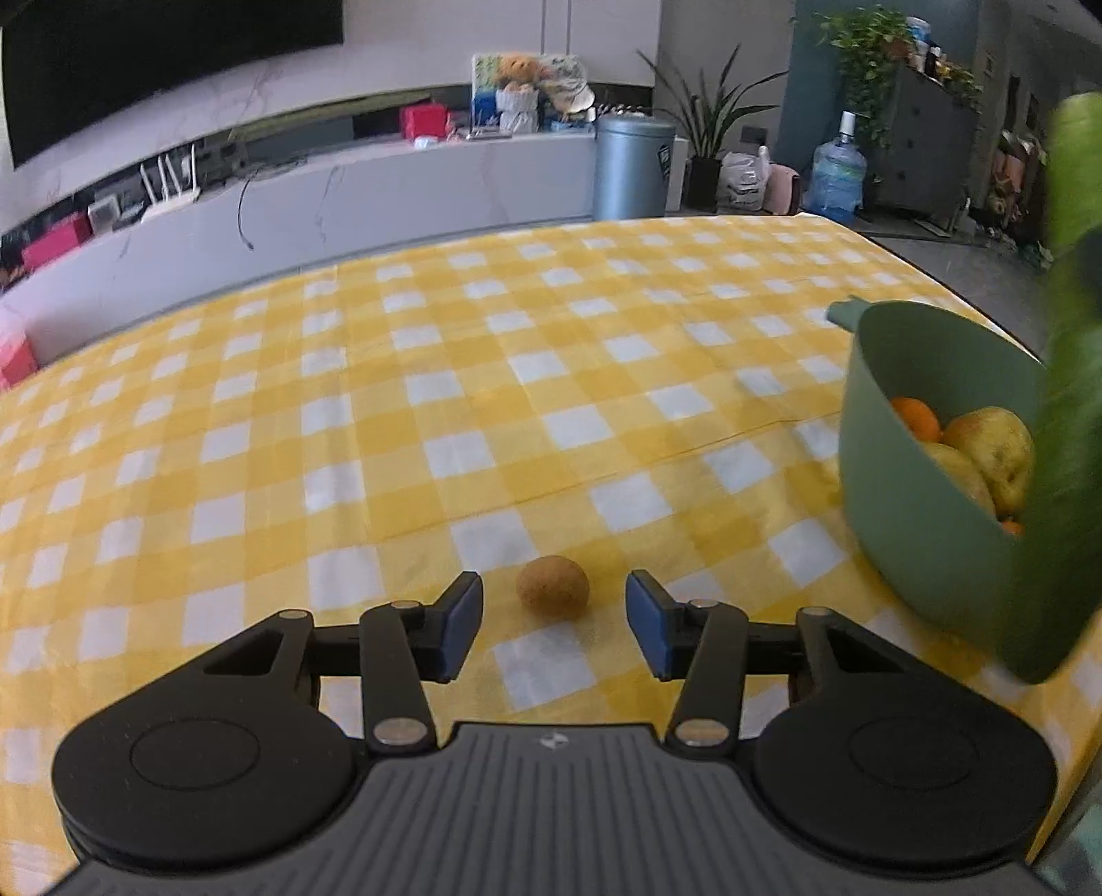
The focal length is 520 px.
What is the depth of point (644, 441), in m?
0.258
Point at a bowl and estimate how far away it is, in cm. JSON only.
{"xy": [916, 483], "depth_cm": 14.5}
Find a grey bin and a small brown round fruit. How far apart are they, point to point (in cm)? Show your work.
Grey bin: pixel (633, 166), depth ≈ 141.2 cm
Small brown round fruit: pixel (552, 586), depth ≈ 17.8 cm
Gap across the image ≈ 99.9 cm
Depth gap = 141.2 − 17.8 = 123.4 cm
Total distance = √(gap across the image² + depth gap²) = √(99.9² + 123.4²) = 158.8 cm
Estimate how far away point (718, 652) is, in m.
0.082
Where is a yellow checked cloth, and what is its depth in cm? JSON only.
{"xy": [413, 414], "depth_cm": 26.7}
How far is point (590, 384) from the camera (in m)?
0.292
